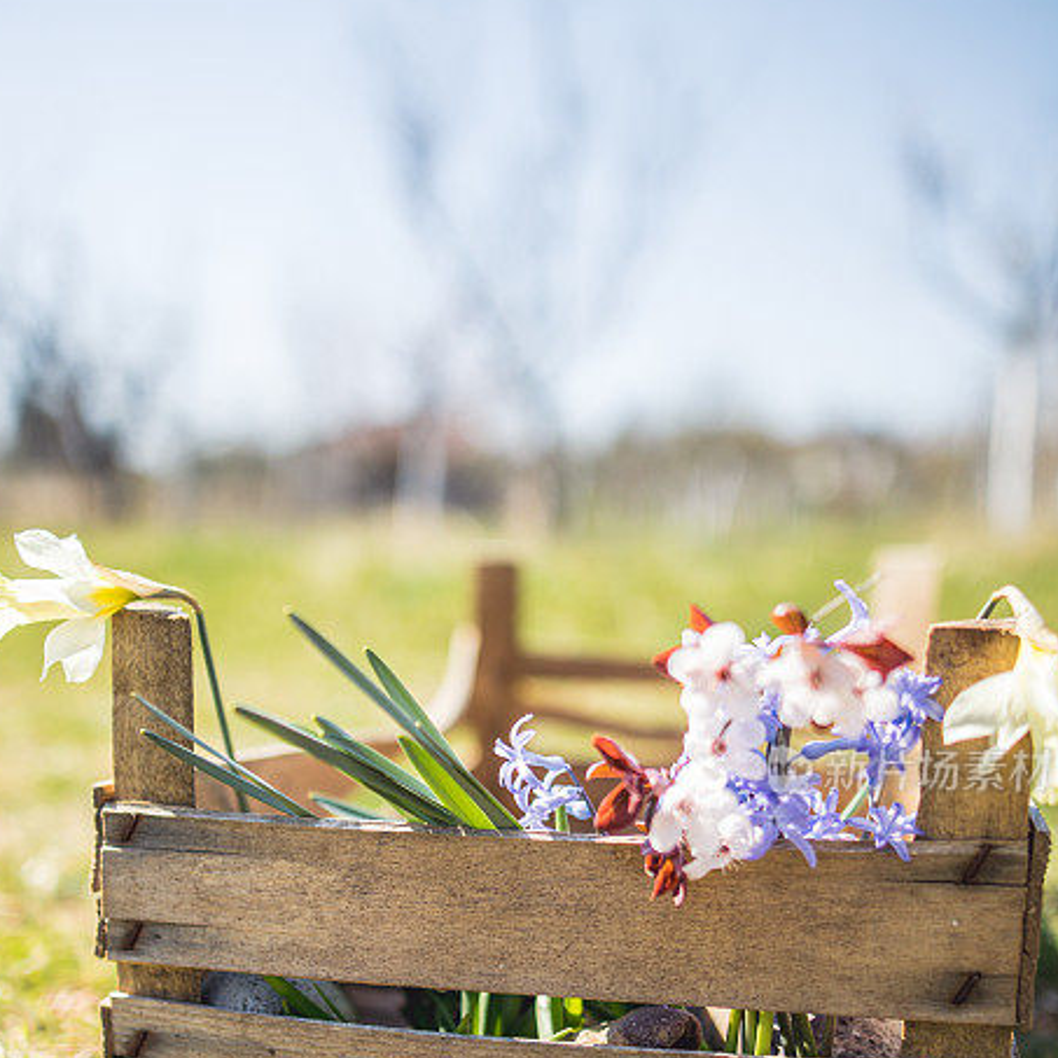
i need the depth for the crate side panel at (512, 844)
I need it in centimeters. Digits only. 66.0
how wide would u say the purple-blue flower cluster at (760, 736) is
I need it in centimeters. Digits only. 13.1
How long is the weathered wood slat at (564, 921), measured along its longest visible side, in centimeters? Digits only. 37.9
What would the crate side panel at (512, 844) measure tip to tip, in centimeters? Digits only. 38.1
